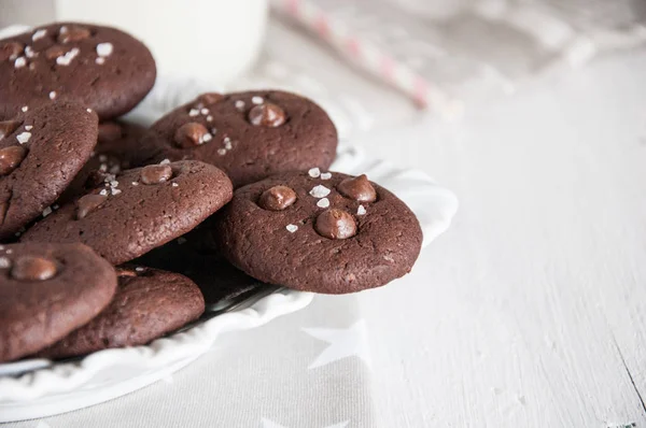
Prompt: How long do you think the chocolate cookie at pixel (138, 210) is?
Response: 6.6cm

